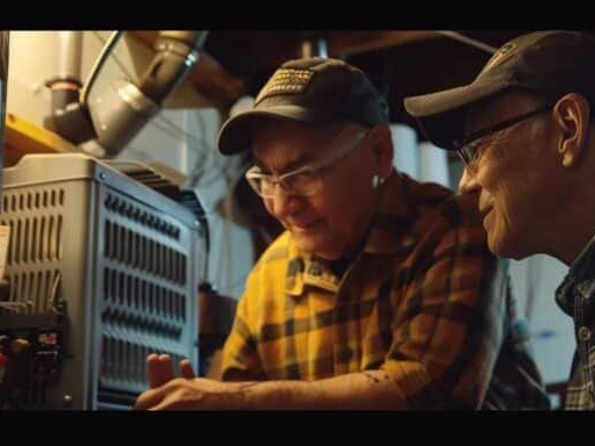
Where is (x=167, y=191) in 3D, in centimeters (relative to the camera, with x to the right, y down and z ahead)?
(-21, -5, 183)

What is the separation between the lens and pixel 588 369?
1209mm

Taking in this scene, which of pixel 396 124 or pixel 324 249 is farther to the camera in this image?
pixel 396 124

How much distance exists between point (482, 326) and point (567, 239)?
407 mm

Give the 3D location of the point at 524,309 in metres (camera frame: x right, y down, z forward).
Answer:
(0.84, 0.32, 3.97)

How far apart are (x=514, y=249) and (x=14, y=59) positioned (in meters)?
1.27

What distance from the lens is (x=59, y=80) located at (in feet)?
7.16

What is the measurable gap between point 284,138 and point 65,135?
54 cm

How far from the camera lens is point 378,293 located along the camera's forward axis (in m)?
1.76

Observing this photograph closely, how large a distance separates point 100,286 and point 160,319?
20cm

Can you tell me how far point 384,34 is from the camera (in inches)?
125

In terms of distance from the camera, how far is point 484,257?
5.51ft

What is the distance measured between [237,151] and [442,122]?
23.6 inches

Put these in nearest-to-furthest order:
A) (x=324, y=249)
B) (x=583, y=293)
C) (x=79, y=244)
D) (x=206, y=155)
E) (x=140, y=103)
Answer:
(x=583, y=293) → (x=79, y=244) → (x=324, y=249) → (x=140, y=103) → (x=206, y=155)

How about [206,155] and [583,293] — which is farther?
[206,155]

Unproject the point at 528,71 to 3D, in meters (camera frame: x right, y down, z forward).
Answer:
(0.27, -0.18, 1.25)

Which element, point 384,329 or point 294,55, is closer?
point 384,329

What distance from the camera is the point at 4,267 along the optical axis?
1.55 m

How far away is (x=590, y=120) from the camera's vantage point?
123 cm

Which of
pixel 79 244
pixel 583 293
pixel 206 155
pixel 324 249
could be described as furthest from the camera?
pixel 206 155

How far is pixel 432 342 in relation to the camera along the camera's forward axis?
1.63 metres

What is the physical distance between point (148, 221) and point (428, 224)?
45 centimetres

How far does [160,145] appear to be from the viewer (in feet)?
9.21
